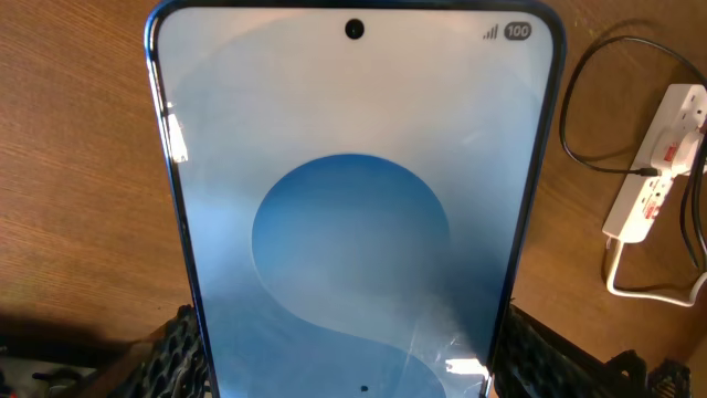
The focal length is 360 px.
In this picture, how far from the camera is pixel (241,318)?
[A] 4.9 cm
[B] 16.1 cm
[C] 2.7 cm
[D] 8.9 cm
Answer:
D
Which is nearest the camera out of pixel (158,149) and pixel (452,207)?
[A] pixel (452,207)
[B] pixel (158,149)
Answer:
A
Say how far pixel (214,249) is from pixel (241,318). Measure in cm.
Answer:
2.0 cm
Pick the nearer of pixel (584,232) and pixel (361,115).
[A] pixel (584,232)
[B] pixel (361,115)
Answer:
B
Need to know the nearer one: pixel (214,249) or pixel (587,80).
[A] pixel (214,249)
[B] pixel (587,80)
Answer:
A
Measure how far pixel (587,80) and pixel (158,149) are from each other.
[A] 94.3 cm
[B] 44.6 cm
Answer:
B
Length of the straight line joining pixel (361,115) and pixel (584,232)?
[A] 96.1 cm
[B] 51.9 cm
[C] 28.1 cm
[D] 15.2 cm
Answer:
B
